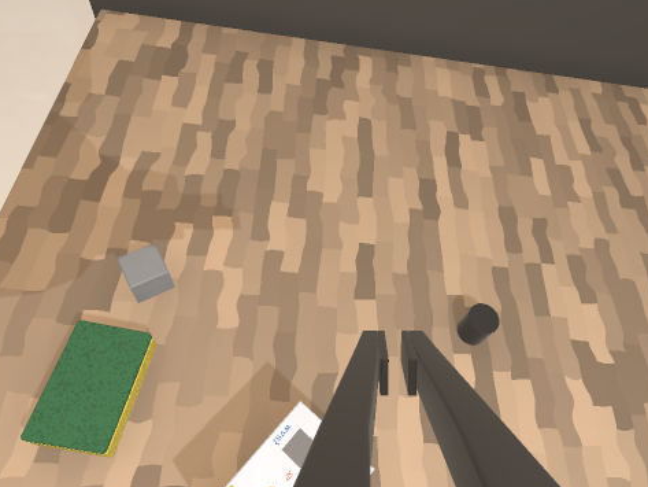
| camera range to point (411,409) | 16.5 inches |
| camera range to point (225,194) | 20.5 inches |
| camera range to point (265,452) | 12.3 inches |
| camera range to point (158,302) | 17.7 inches |
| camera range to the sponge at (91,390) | 15.0 inches |
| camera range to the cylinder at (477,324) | 17.0 inches |
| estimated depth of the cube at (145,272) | 16.8 inches |
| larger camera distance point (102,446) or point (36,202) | Point (36,202) |
